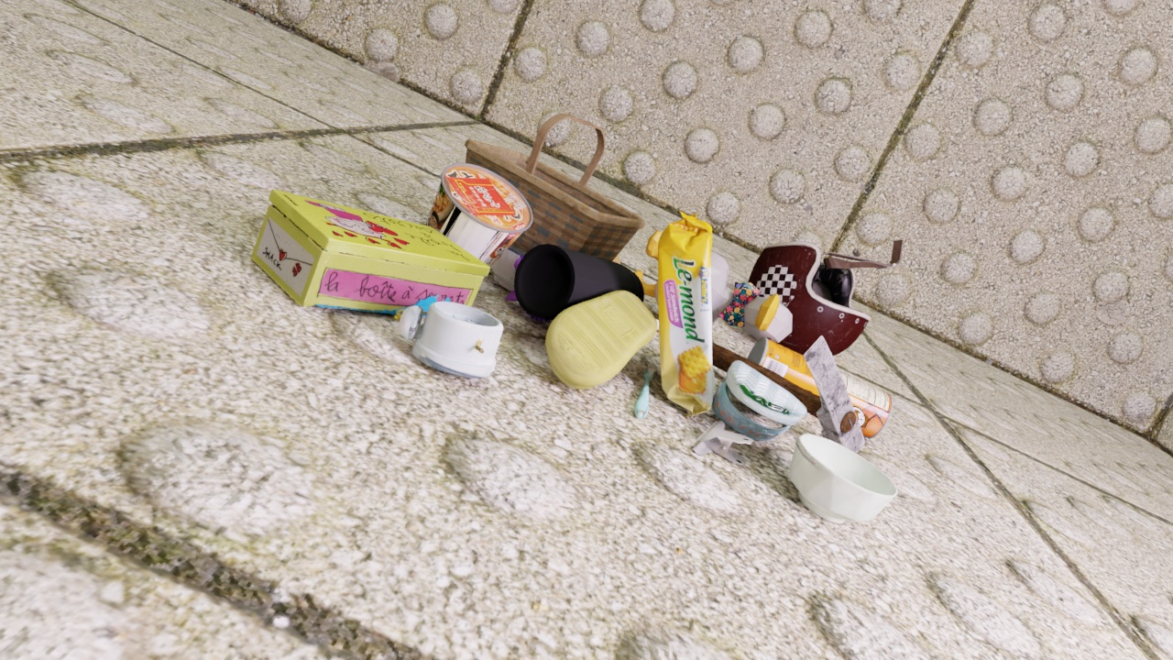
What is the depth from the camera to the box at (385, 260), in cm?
90.4
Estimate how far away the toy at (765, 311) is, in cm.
136.6
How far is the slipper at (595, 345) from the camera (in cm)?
96.4
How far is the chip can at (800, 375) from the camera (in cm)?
128.1
